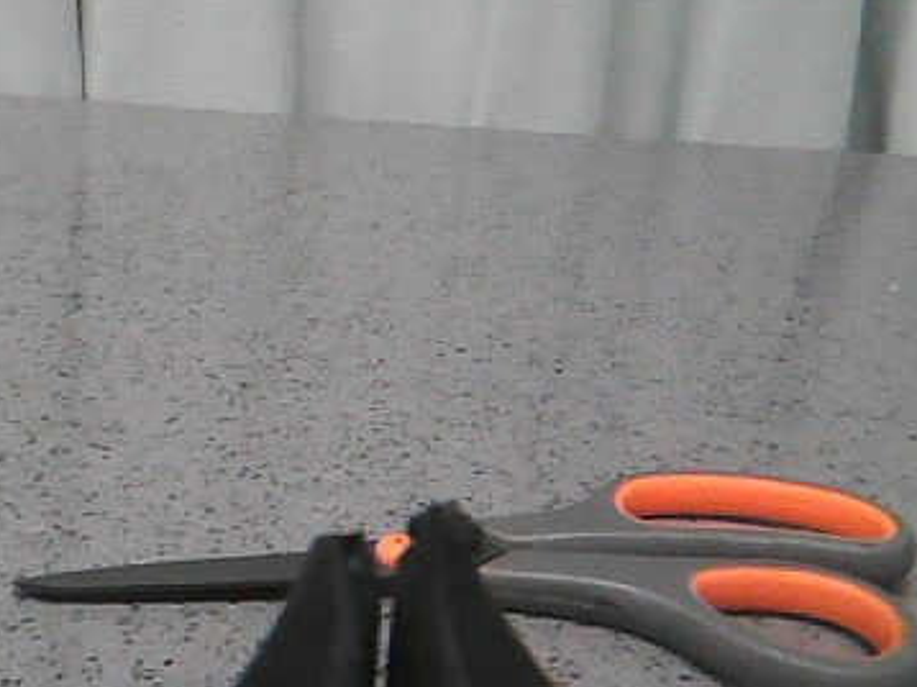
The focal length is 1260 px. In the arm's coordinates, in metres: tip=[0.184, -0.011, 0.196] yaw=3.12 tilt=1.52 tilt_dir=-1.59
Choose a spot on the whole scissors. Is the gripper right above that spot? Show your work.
Whole scissors: pixel (746, 506)
Going straight down, the gripper lands: below the image
Gap right in the image ≈ 0.098 m
Gap up in the image ≈ 0.169 m
Image right, in the arm's axes = (cos(yaw), sin(yaw)) = (cos(3.12), sin(3.12)) = (-1.000, 0.022)
Image up, in the arm's axes = (-sin(yaw), cos(yaw)) = (-0.022, -1.000)
Move = gap right · image right + gap up · image up = 0.098 · (-1.000, 0.022) + 0.169 · (-0.022, -1.000) = (-0.102, -0.167) m
New position = tip + move = (0.184, -0.011) + (-0.102, -0.167) = (0.082, -0.178) m
Distance to move = √((-0.102)² + (-0.167)²) = 0.196 m
Lined up (within 0.02 m)? 0.196 ≥ 0.02, so no
